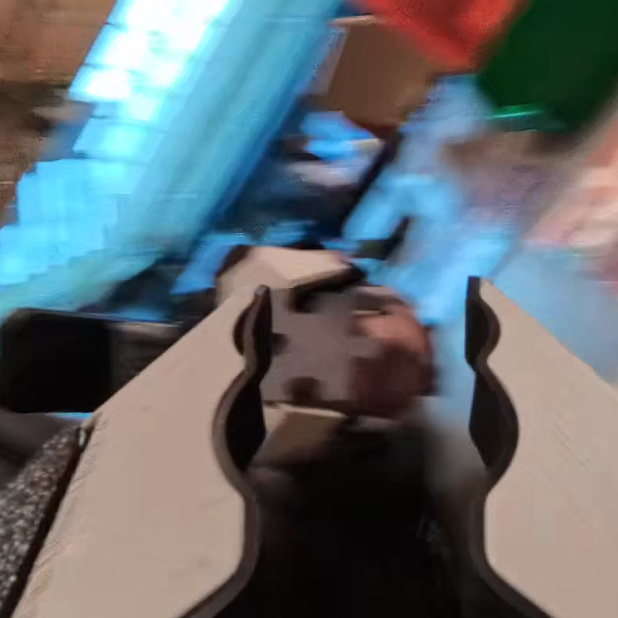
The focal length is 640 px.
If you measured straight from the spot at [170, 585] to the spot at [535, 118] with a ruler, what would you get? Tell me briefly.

About 61.3 cm.

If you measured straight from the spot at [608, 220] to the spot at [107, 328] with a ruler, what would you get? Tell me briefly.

About 31.9 cm.

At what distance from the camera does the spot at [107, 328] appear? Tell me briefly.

Approximately 30.4 cm.

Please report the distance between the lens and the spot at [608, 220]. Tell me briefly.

Somewhere near 41.5 cm.

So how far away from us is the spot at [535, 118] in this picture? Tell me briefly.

About 59.8 cm.

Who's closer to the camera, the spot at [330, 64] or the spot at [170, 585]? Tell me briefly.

The spot at [170, 585], it seems.

